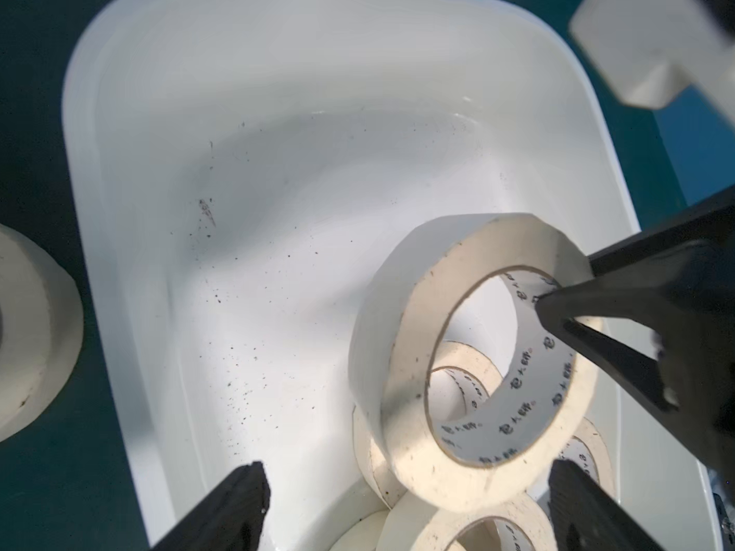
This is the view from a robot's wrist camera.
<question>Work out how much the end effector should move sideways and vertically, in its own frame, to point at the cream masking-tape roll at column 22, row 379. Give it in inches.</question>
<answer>The alignment correction needed for the cream masking-tape roll at column 22, row 379 in the end effector's frame is 6.8in to the left and 1.0in down.</answer>
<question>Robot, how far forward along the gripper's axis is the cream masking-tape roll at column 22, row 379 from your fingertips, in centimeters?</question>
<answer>The remaining forward travel before the fingers are even with the cream masking-tape roll at column 22, row 379 is 5.2cm.</answer>
